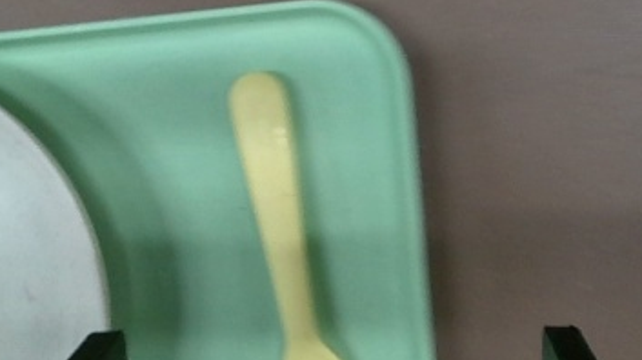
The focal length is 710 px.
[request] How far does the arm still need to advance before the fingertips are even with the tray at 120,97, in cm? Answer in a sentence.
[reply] The approach-axis offset between the TCP and the tray at 120,97 is 11.8 cm.
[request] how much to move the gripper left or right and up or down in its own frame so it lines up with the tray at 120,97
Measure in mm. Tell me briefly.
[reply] It's 91 mm left and 41 mm up.
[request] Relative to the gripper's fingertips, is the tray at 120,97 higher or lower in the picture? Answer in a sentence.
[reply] The tray at 120,97 is higher in the picture.
